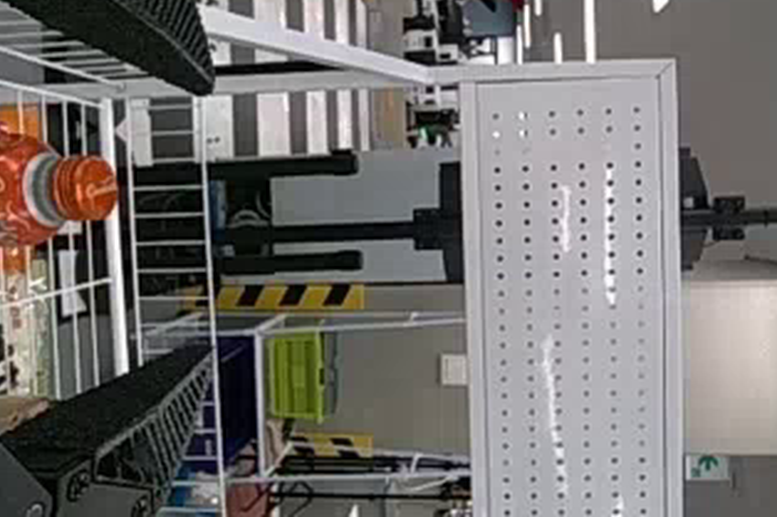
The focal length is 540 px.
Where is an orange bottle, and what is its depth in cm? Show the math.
Location: (43, 189)
Opposite edges: (45, 147), (45, 238)
Size in pixels = 238 - 147 = 91 px
Real size ≈ 5.3 cm
Distance from the camera = focal length × real size / size in pixels = 540 × 5.3 / 91 = 31.5 cm
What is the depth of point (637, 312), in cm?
48.5
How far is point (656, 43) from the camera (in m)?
3.952
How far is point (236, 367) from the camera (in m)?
1.979
